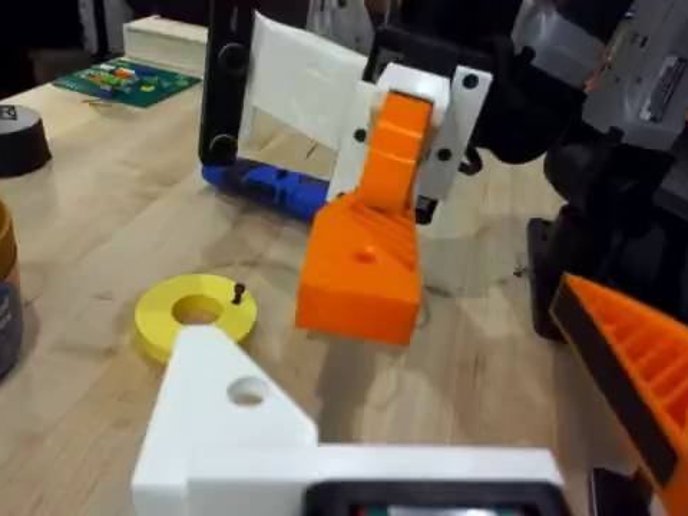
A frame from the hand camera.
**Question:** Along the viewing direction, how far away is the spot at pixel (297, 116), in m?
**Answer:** 0.342 m

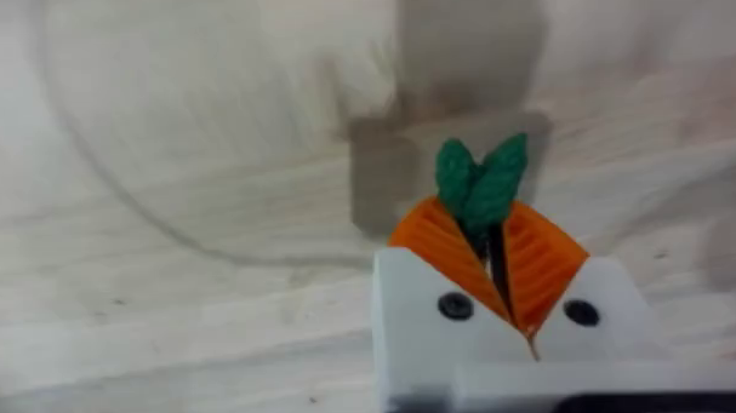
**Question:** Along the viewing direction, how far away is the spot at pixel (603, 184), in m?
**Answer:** 0.260 m

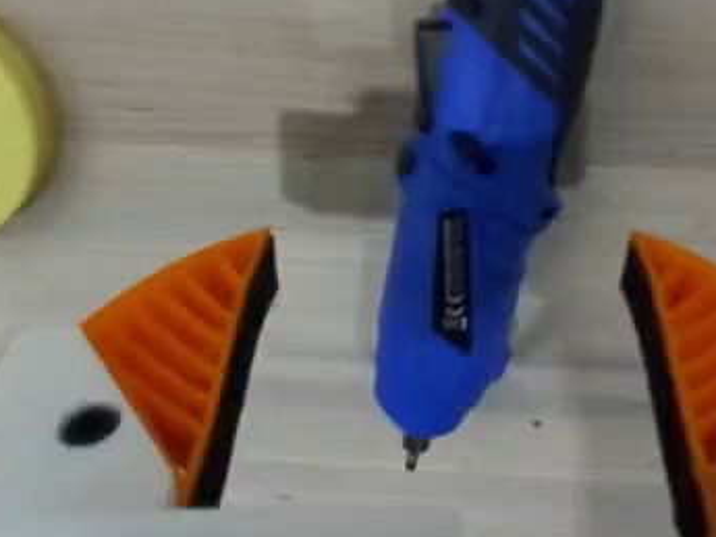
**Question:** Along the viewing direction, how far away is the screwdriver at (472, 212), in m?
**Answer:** 0.241 m

